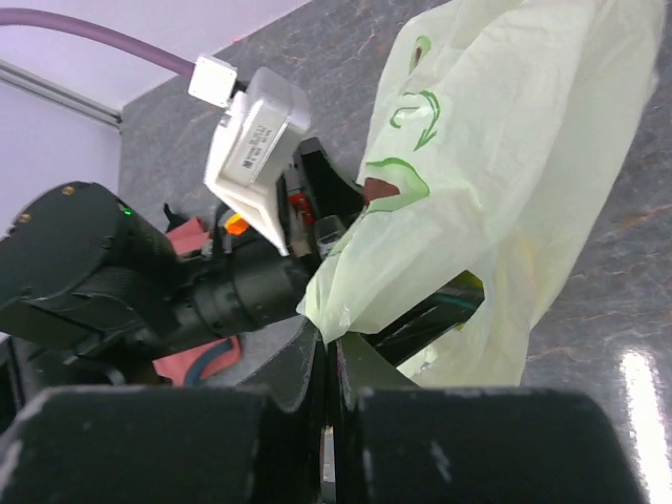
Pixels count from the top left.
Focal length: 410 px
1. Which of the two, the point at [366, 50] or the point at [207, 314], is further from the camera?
the point at [366, 50]
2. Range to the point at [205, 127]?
74.5 centimeters
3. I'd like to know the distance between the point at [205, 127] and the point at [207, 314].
60.5 centimeters
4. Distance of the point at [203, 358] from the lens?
58.9 centimeters
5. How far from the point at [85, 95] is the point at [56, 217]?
88.3 centimeters
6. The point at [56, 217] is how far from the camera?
17.7 centimeters
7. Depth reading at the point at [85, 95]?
88.1 centimeters
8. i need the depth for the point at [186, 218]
73.5 centimeters
